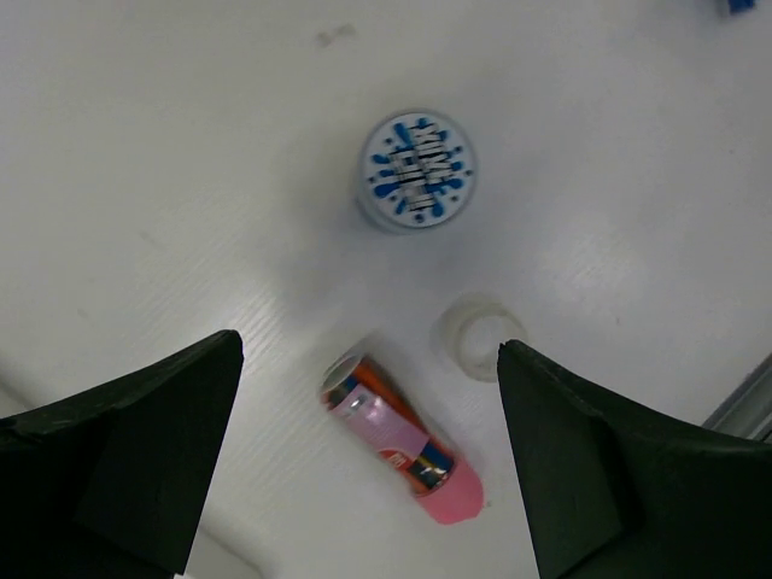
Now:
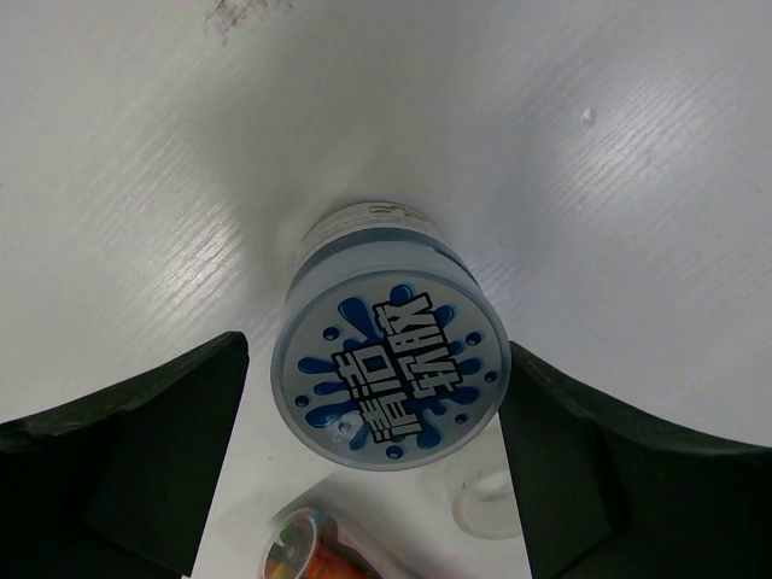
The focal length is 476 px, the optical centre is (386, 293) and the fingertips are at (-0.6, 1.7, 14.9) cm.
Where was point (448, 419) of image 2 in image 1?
[447, 198]
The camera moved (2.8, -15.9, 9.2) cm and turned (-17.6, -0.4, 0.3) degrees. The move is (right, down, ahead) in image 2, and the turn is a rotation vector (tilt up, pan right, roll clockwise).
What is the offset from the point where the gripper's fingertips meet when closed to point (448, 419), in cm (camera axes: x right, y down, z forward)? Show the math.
In image 1: (447, 198)
Lens distortion: small
Corrected for the turn = (447, 198) rotated by (17.6, 0.4, -0.3) degrees = (457, 30)
Parallax in y = 30 - 419 = -389 px
Pixels from centre = 30 - 293 = -263 px
Depth = (focal length × move down - pixels from centre × move ahead) / parallax = (476 × (-15.9) - (-263) × 9.2) / (-389) = (-7568.4 - (-2419.6)) / (-389) = -5148.8 / (-389) = 13.2 cm
Right of the camera = (x - centre x) × depth / focal length = (448 - 386) × 13.2 / 476 = 1.7 cm
Down from the camera = (y - centre y) × depth / focal length = (419 - 293) × 13.2 / 476 = 3.5 cm
Offset = (right, down, depth) - fingertips = (1.7, 3.5, 13.2) - (-0.6, 1.7, 14.9) = (2.3, 1.8, -1.7) cm
Between the fingers? maybe
